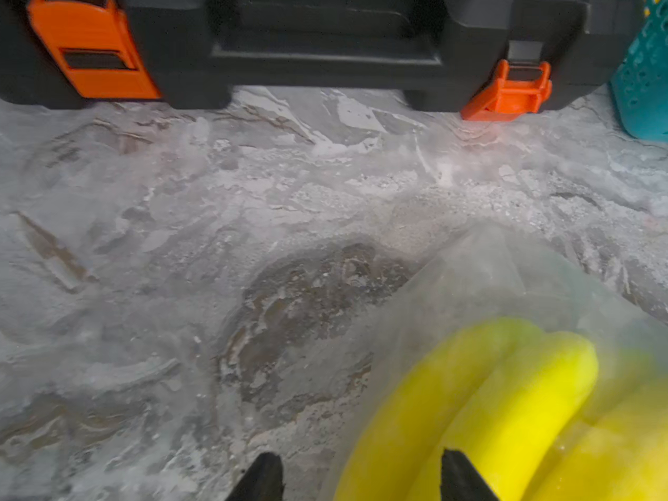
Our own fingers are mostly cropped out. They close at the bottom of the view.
Compute the lateral displacement of the banana at (513, 418) from the center of the fingertips. Measure in millimeters.
right 50 millimeters
Compute the lateral displacement of the black case at (418, 34) from the center of the fingertips. Measure in millimeters.
right 31 millimeters
how far in front of the tool tip is the banana at (513, 418), along the approach
Measure in millimeters.
approximately 23 millimeters
In its own camera frame, must the tool tip rise or drop to point straight at the black case at (418, 34)?
up
How far in front of the tool tip does the black case at (418, 34) sit along the approach axis, ignoring sideways offset? Measure in millimeters.
approximately 171 millimeters
